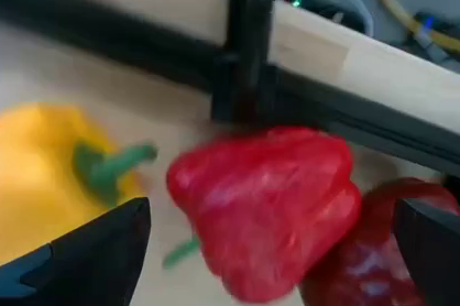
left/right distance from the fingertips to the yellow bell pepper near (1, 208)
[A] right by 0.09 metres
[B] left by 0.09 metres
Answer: B
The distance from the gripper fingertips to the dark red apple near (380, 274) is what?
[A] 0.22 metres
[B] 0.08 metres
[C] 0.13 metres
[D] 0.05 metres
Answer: B
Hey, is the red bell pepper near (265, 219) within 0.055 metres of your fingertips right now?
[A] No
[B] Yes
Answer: B
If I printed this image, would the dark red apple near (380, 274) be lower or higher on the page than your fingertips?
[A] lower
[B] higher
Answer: A
